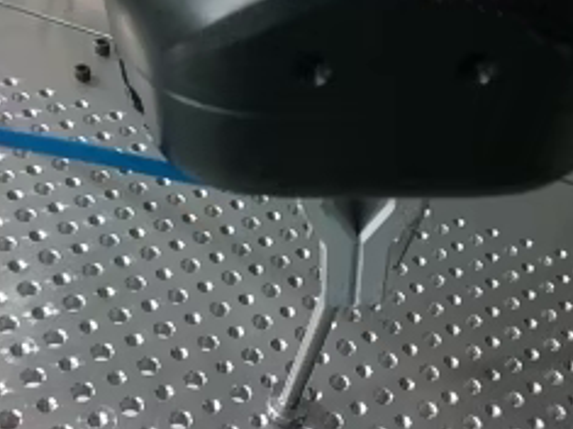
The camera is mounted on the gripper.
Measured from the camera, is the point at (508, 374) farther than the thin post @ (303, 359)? Yep
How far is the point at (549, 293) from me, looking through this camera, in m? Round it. Roughly 0.39 m
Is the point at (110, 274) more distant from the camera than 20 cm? Yep
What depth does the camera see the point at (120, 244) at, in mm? Roughly 350 mm
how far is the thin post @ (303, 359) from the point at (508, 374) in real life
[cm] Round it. Roughly 12 cm
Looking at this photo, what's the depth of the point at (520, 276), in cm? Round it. Roughly 39 cm
